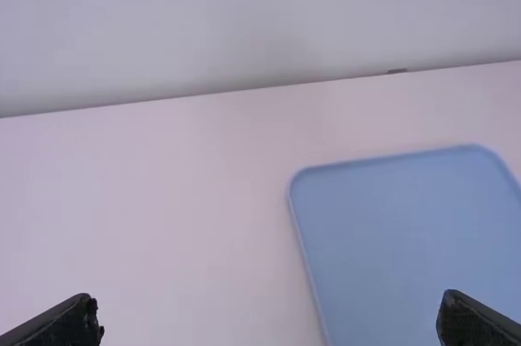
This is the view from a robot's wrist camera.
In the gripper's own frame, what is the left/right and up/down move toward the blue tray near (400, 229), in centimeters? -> right: 14.2 centimeters, down: 13.6 centimeters
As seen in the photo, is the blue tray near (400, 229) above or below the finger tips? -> above
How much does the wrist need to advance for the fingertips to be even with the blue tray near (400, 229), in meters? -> about 0.249 meters
